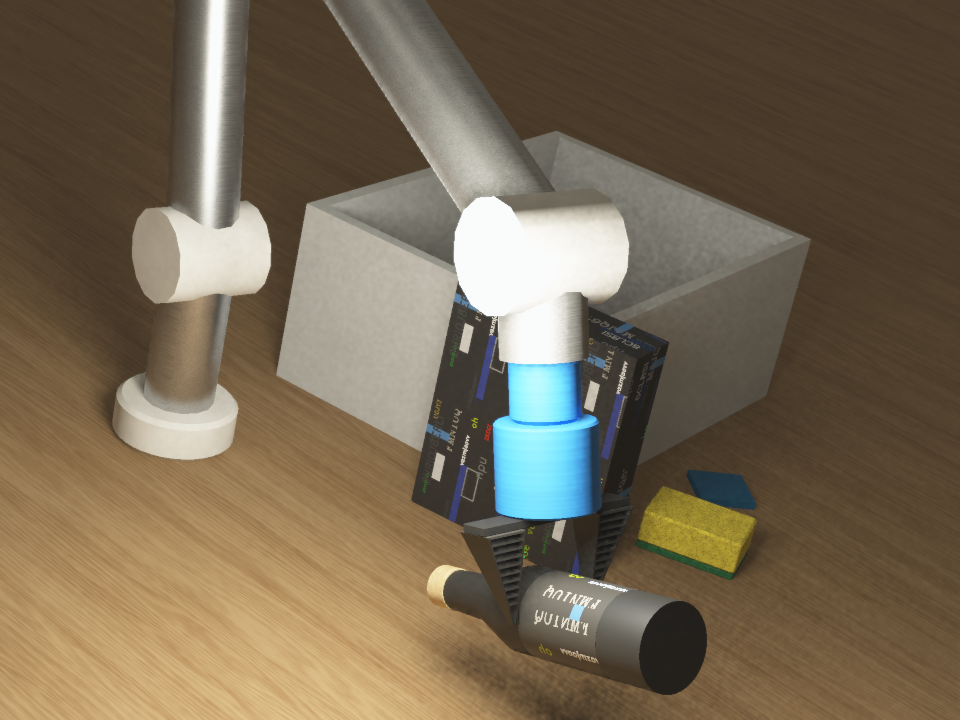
Physically, the sponge at pixel (696,532) is about 0.09 m in length.
The distance from the camera to the bottle is 1.37 m.
Going straight from the bottle at pixel (587,625) to the sponge at pixel (696,532) covers 0.42 m.
